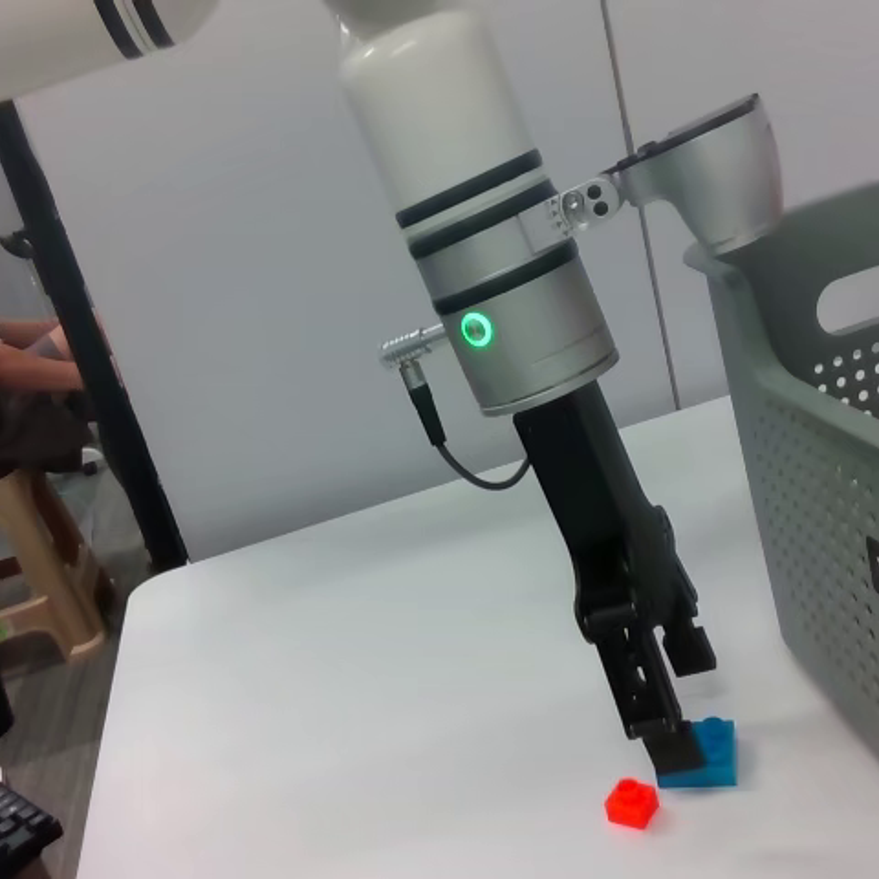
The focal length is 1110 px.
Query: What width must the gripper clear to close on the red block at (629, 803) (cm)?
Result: 1.9 cm
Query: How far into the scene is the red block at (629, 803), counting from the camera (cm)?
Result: 43.7 cm
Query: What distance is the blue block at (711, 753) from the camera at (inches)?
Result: 17.8 in
